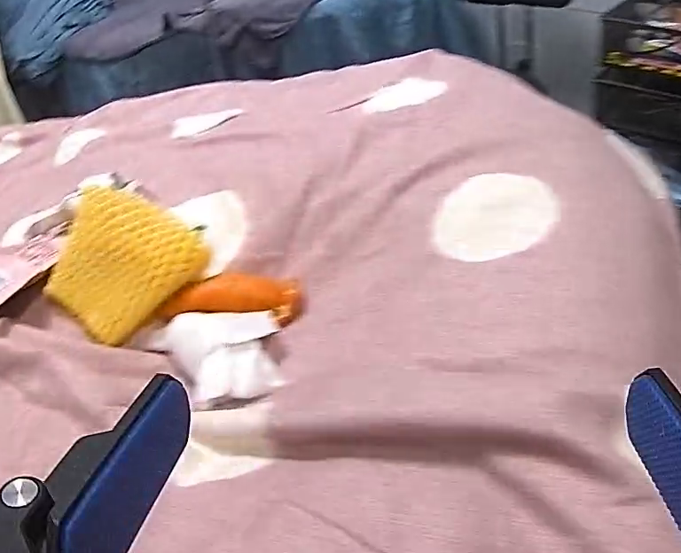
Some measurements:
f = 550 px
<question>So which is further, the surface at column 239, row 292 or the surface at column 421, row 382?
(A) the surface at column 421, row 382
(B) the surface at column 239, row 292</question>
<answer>B</answer>
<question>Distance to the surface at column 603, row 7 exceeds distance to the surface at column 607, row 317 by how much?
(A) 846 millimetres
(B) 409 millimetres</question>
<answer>A</answer>
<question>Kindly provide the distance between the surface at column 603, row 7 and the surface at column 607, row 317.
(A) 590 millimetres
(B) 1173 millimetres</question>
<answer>B</answer>
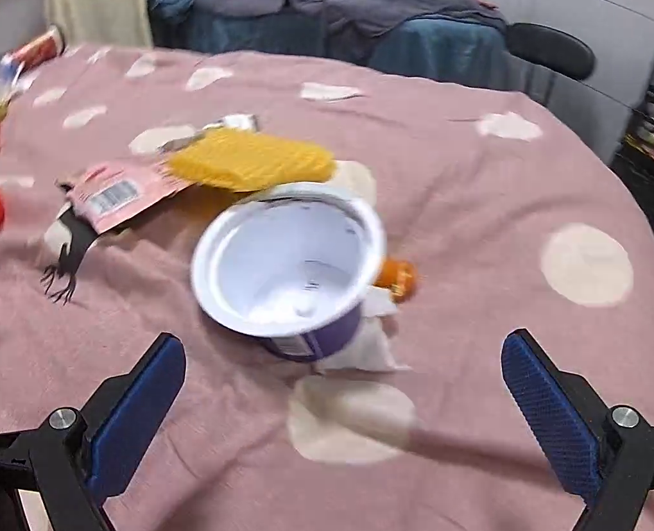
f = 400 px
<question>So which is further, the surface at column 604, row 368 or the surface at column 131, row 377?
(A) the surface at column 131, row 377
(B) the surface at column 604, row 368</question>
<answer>B</answer>
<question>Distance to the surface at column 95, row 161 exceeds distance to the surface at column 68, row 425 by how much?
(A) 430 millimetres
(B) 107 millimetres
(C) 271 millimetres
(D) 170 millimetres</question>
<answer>C</answer>
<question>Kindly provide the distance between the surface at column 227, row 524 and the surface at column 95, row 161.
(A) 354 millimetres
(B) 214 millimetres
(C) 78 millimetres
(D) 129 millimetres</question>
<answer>A</answer>
